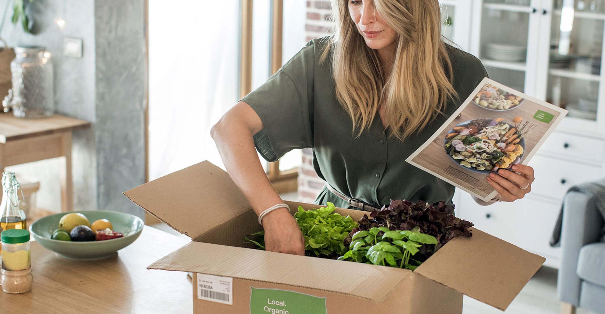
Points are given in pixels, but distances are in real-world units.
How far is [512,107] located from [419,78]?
0.87ft

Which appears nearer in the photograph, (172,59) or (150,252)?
(150,252)

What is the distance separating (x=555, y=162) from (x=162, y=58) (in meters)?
2.51

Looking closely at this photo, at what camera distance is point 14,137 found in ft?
10.4

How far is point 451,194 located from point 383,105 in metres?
0.30

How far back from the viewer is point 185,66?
4238 millimetres

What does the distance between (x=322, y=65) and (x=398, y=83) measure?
0.22m

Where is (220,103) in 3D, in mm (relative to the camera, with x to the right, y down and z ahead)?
(-608, -396, 4570)

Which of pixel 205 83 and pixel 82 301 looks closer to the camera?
pixel 82 301

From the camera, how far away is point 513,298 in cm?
98

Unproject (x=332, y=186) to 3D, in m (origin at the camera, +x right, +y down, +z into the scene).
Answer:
(0.08, 0.08, 1.70)

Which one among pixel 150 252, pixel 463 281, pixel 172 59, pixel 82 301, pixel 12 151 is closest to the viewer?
pixel 463 281

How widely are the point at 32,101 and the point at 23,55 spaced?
0.84 feet

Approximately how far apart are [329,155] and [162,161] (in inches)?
109

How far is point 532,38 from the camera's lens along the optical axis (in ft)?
11.4

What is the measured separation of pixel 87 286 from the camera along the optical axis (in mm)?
1384

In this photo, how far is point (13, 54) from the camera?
363 centimetres

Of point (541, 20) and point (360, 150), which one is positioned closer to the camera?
point (360, 150)

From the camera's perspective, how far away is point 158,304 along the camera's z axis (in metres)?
1.32

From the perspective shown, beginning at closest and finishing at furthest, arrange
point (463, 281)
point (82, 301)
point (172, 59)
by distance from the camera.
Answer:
point (463, 281)
point (82, 301)
point (172, 59)

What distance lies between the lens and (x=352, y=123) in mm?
1601

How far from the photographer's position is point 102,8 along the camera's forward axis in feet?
11.1

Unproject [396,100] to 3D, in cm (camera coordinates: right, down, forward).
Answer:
(23, -14, 152)
